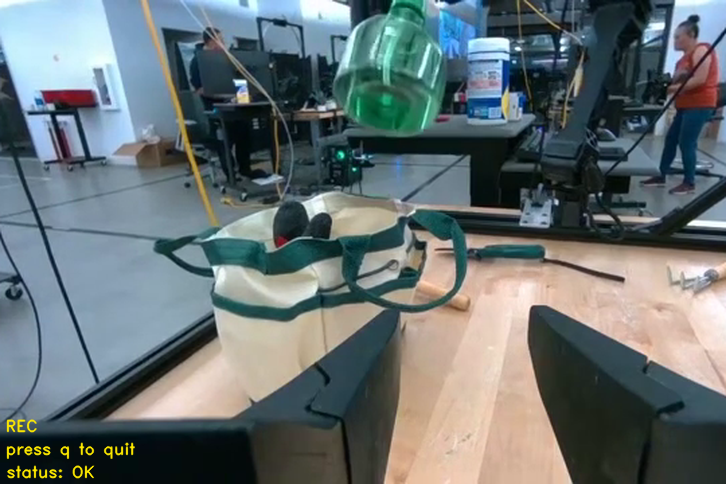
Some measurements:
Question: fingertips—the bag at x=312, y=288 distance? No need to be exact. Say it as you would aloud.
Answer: twenty-three centimetres

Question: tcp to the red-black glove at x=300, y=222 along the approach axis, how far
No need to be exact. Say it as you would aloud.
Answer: twenty-six centimetres

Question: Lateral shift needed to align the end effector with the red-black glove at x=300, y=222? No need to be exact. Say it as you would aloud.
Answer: twelve centimetres left

